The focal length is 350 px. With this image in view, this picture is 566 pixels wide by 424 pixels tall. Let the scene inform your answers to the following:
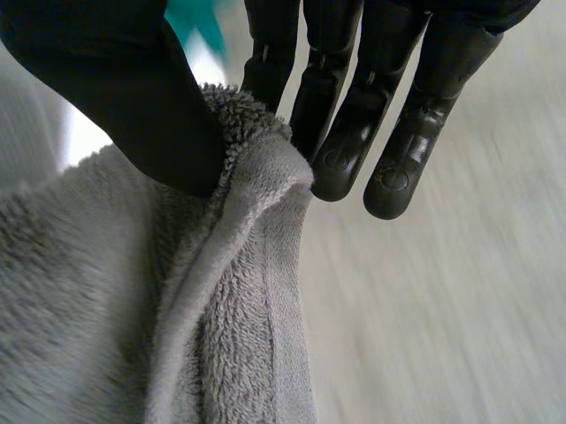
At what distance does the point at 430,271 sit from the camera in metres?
0.52

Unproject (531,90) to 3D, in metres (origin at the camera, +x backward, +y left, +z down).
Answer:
(-0.536, -0.392, -0.185)

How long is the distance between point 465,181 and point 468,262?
12.5 cm

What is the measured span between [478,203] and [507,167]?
0.228 feet

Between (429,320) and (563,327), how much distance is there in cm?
16.4

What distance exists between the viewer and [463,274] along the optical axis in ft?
1.67

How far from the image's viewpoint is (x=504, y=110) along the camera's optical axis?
1.780ft

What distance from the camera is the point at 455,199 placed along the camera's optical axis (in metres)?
0.54

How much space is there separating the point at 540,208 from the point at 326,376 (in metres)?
0.40

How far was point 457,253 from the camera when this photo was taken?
0.52 meters

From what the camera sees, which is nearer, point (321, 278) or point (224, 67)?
point (321, 278)

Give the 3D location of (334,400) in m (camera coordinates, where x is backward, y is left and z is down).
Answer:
(-0.523, -0.083, 0.290)

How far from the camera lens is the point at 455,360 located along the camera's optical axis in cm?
48.5

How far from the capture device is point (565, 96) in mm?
519

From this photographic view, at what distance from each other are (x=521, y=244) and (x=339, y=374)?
0.33 metres

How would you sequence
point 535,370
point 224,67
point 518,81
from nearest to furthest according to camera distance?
1. point 535,370
2. point 518,81
3. point 224,67

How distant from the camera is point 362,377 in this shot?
51.9 cm

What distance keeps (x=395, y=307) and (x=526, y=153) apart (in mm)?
304

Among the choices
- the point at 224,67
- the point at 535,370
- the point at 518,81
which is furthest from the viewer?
the point at 224,67

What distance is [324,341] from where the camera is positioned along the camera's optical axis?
550 mm

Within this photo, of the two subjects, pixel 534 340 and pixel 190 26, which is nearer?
pixel 534 340

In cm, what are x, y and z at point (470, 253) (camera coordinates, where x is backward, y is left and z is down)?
(-51.1, -28.0, 6.6)
